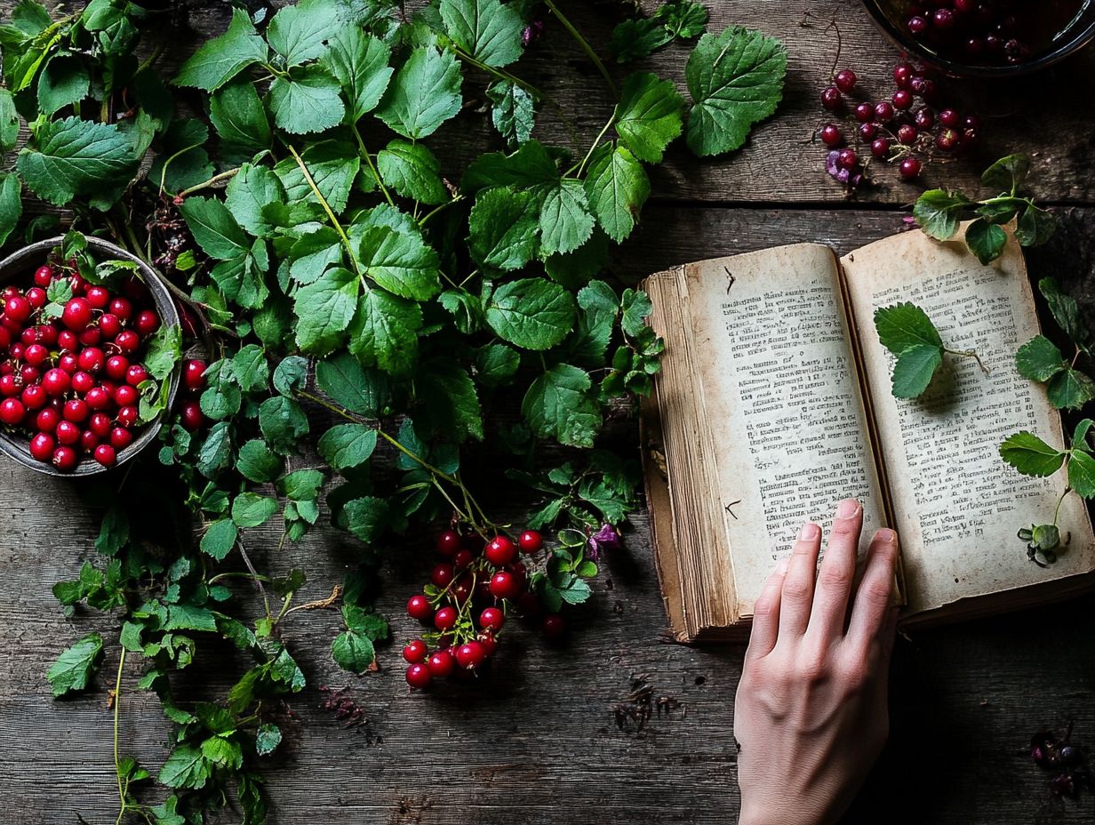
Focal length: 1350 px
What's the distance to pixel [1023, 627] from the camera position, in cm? 70.4 cm
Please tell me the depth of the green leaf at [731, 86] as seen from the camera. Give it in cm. 70.2 cm
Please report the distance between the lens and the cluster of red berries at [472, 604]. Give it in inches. 27.8 in
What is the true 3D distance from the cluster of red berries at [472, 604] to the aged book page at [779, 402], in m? 0.190 m
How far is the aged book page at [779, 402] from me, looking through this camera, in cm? 67.0 cm
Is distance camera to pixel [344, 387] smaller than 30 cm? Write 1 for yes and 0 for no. 0
